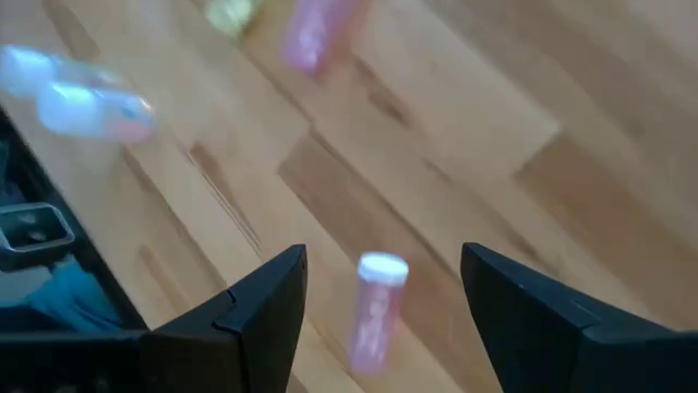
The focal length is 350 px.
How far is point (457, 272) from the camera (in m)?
0.195
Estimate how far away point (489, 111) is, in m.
0.182
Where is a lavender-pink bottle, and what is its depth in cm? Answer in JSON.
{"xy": [384, 269], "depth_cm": 20.1}
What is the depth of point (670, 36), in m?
0.152
